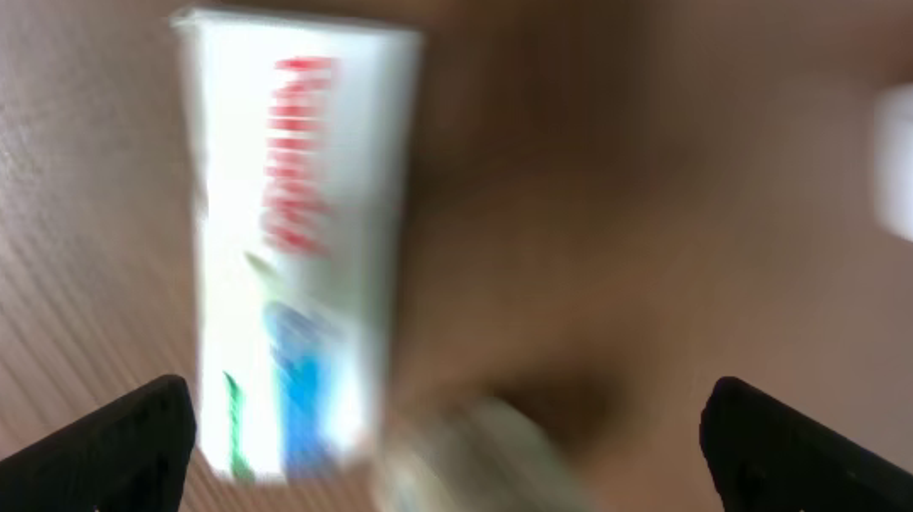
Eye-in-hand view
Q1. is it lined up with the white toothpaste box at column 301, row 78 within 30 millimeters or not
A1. Nope

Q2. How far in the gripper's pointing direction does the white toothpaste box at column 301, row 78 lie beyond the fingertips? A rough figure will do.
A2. Around 60 millimeters

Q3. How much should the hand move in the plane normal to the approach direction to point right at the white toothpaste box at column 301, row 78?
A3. 33 millimeters left; 44 millimeters up

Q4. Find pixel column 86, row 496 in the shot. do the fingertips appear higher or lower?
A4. Higher

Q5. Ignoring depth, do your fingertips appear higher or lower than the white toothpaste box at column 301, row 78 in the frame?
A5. Lower

